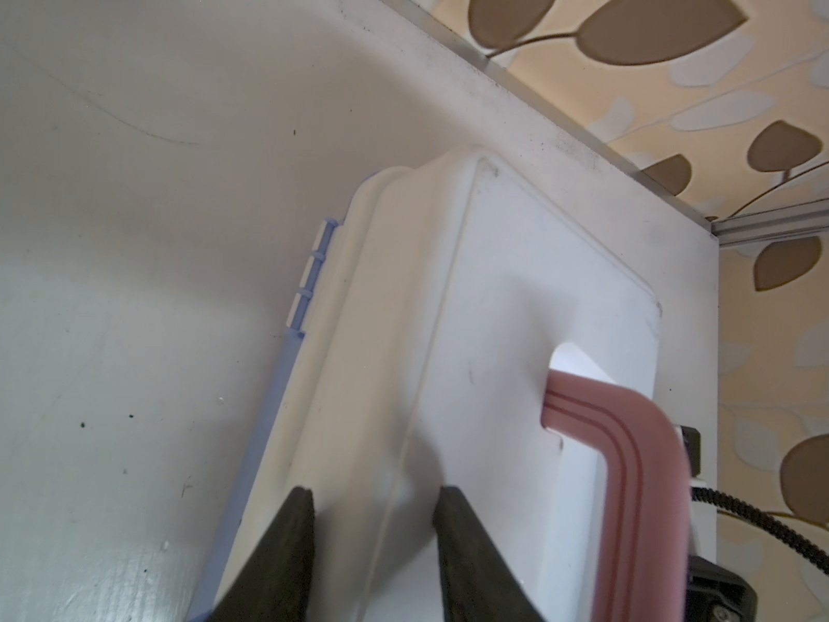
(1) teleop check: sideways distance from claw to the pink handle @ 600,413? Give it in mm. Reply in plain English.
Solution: The side-to-side move that centers the gripper on the pink handle @ 600,413 is 62 millimetres to the right.
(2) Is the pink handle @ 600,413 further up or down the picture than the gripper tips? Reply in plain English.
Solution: The pink handle @ 600,413 is further up in the picture.
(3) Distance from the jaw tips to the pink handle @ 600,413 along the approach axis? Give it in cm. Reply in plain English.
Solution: The along-axis distance from the fingertips to the pink handle @ 600,413 works out to 1.1 centimetres.
